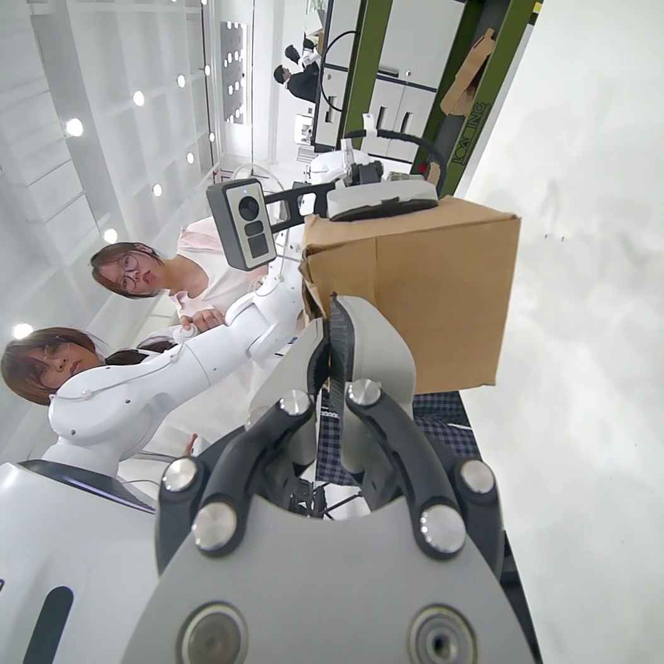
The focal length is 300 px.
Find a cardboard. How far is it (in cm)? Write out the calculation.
Location: (437, 270)
Opposite edges: (304, 276), (507, 305)
Apparent span = √((507 − 304)² + (305 − 276)²) = 205 px
Actual span ≈ 9.8 cm
Depth = focal length × actual span / apparent span = 300 × 9.8 / 205 = 14.3 cm
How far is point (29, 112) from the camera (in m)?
2.933
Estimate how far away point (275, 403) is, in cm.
8.6
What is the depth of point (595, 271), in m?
0.243
